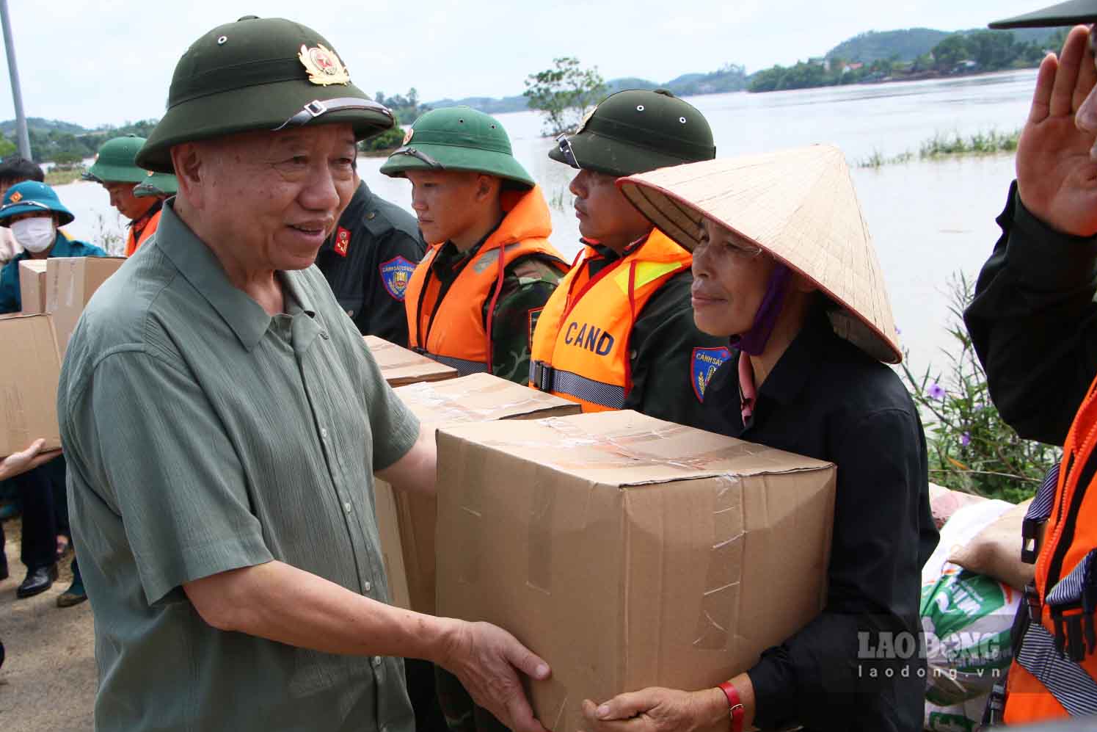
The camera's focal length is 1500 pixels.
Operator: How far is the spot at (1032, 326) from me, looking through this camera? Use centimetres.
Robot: About 176 centimetres
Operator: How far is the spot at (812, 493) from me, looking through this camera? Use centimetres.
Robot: About 175 centimetres
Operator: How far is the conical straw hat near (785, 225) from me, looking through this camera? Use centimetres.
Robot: About 188 centimetres
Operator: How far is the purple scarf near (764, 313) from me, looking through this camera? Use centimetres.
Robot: About 196 centimetres
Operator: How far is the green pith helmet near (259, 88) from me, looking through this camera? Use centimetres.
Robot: About 180 centimetres
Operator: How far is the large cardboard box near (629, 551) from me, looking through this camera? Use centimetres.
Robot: About 163 centimetres
